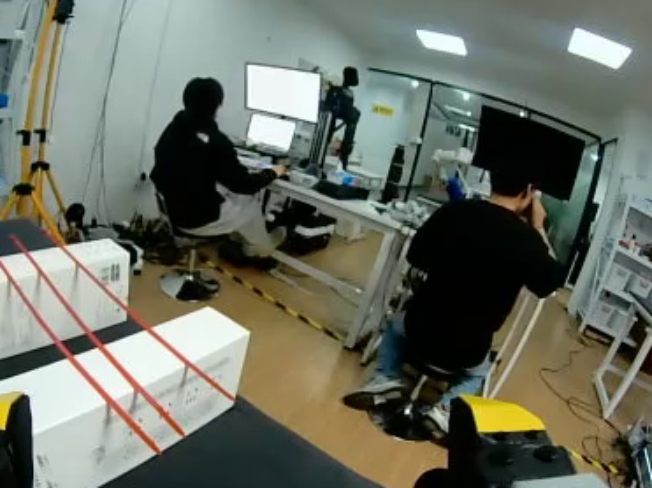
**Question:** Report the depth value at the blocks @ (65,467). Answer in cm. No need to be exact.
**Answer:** About 19cm.

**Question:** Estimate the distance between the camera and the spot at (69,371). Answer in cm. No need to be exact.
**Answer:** About 22cm.

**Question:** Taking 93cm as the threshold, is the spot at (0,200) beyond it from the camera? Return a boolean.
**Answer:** True

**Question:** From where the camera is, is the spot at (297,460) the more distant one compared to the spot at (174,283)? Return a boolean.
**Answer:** False

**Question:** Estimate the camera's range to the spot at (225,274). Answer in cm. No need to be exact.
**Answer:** About 244cm.

